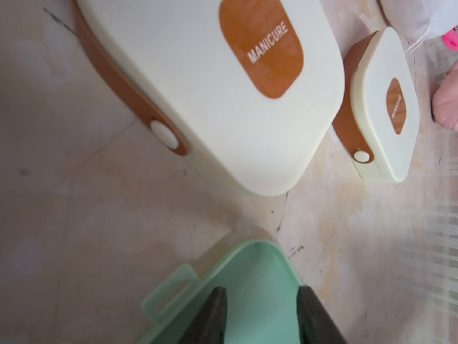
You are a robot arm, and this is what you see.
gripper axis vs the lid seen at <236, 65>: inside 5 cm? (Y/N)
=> N
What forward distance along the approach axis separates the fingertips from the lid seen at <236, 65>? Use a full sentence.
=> The gripper's remaining advance to be level with the lid seen at <236, 65> is 2.4 cm.
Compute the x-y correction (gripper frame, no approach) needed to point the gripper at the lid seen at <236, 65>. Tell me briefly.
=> Move 0.9 cm to the left and 8.9 cm up.
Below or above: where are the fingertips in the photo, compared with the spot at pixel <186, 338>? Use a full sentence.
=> In the photo, the fingertips are above the spot at pixel <186, 338>.
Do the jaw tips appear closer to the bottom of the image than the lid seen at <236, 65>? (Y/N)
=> Y.
